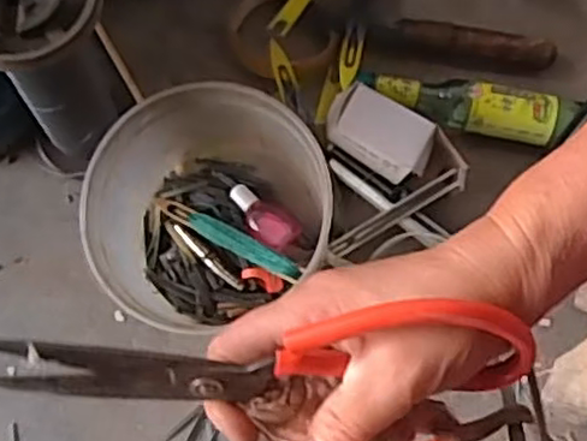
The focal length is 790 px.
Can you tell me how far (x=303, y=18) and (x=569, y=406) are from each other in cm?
36.1

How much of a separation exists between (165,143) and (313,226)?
5.05 inches

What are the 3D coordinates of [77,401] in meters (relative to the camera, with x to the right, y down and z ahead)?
(-0.160, 0.135, 0.587)

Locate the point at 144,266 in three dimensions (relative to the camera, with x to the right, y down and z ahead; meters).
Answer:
(-0.113, 0.035, 0.602)

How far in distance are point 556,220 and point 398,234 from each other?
0.310m

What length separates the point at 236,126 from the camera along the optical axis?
581 millimetres

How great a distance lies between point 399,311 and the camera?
0.273 metres

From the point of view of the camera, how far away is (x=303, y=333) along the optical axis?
280 millimetres

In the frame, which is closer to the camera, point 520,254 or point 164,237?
point 520,254

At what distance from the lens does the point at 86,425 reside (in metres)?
0.585

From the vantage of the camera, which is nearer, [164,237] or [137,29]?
[164,237]

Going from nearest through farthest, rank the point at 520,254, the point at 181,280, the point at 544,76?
1. the point at 520,254
2. the point at 181,280
3. the point at 544,76

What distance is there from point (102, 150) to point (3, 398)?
21.0 cm

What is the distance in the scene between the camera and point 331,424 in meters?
0.291

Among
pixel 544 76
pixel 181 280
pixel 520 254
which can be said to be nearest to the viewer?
pixel 520 254

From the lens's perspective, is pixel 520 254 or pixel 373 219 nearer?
pixel 520 254

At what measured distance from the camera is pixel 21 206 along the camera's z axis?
628 millimetres

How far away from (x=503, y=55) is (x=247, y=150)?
22.2cm

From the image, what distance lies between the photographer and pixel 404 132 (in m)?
0.582

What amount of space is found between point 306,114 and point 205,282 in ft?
0.515

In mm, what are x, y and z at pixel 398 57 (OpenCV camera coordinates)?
(86, -134, 653)

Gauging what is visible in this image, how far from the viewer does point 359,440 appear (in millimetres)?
288

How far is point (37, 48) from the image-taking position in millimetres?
411
